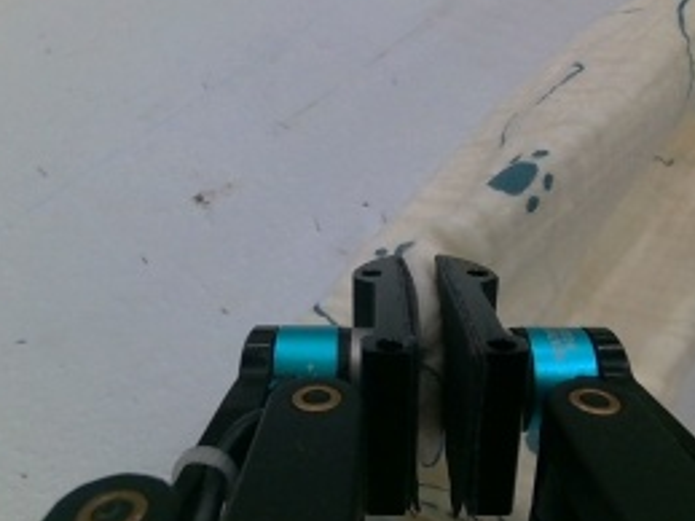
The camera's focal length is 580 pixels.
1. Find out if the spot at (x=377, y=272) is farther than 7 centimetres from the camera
yes
